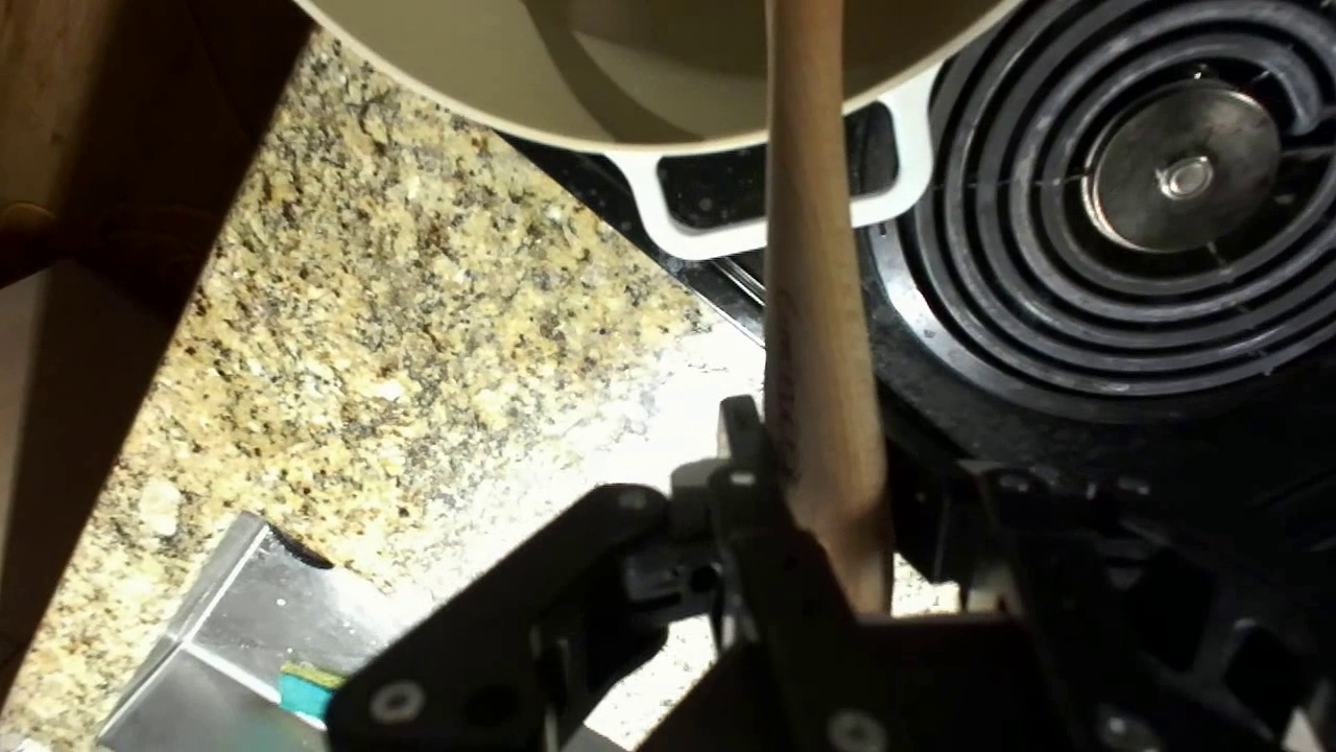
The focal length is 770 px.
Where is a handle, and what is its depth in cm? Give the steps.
Pixel: (818, 314)
Opposite edges: (767, 313), (864, 304)
Apparent size = √((864 − 767)² + (313 − 304)²) = 97 px
Physical size ≈ 1.9 cm
Distance from the camera = focal length × physical size ÷ apparent size = 770 × 1.9 ÷ 97 = 15.1 cm
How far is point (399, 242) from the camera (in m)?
0.429
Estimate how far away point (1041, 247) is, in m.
0.304
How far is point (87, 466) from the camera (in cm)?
123.8
